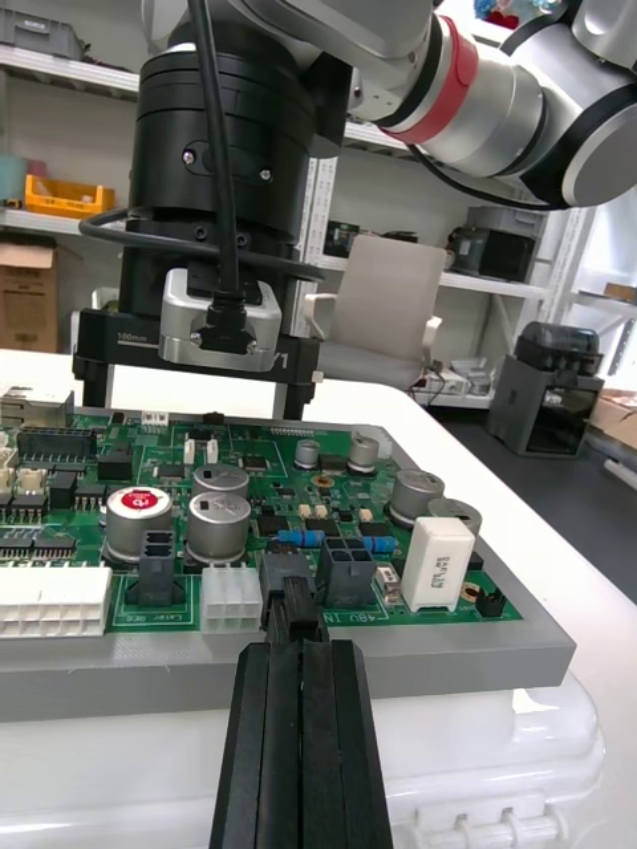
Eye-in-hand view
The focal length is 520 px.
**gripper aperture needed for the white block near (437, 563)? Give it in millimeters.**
16

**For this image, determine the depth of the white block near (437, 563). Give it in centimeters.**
14.1

